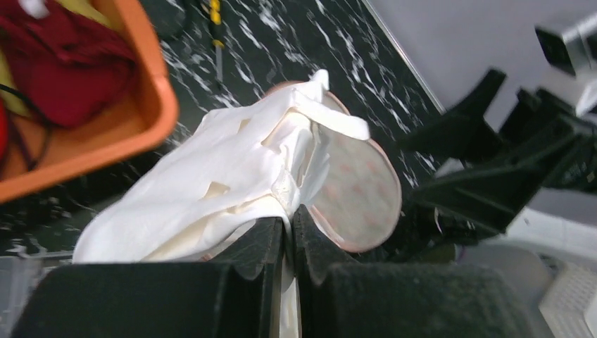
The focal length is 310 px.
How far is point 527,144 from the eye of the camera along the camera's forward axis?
0.739 ft

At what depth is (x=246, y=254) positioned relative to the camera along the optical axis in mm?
84

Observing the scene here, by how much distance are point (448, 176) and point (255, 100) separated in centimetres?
33.6

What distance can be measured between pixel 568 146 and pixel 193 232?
249 millimetres

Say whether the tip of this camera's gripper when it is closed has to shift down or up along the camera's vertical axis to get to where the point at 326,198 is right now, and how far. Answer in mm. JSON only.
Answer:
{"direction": "down", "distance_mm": 27}

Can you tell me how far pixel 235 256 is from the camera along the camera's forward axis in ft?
0.269

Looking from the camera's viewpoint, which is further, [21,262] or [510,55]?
[510,55]

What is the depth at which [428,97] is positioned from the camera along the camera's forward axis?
2.171 feet

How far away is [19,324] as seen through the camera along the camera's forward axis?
0.100ft

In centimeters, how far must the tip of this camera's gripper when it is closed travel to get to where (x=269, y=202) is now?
2.5

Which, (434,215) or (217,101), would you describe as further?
(434,215)

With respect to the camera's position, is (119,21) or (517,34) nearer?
(119,21)

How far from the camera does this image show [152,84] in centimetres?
34.0

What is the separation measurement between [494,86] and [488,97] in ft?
0.036

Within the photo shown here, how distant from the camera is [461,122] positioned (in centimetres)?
31.2

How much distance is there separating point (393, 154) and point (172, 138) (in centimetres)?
39.6

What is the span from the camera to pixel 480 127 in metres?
0.310

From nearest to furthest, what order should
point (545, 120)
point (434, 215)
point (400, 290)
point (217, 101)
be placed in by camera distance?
point (400, 290) → point (545, 120) → point (217, 101) → point (434, 215)

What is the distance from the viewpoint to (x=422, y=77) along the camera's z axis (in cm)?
67.0

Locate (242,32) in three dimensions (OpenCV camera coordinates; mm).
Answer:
(-87, -240, 522)

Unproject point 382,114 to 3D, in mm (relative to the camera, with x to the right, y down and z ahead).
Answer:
(176, -113, 598)

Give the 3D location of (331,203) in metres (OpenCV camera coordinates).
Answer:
(0.065, 0.053, 0.507)

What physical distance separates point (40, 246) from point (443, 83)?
0.775 meters

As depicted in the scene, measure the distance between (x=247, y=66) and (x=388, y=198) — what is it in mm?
340

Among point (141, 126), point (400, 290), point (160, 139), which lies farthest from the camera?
point (141, 126)

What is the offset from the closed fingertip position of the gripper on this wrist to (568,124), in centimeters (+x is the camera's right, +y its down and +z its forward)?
(19.0, -5.0, 5.5)

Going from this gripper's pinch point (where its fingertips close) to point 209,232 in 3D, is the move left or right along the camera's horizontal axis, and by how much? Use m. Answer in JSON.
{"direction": "left", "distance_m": 0.033}
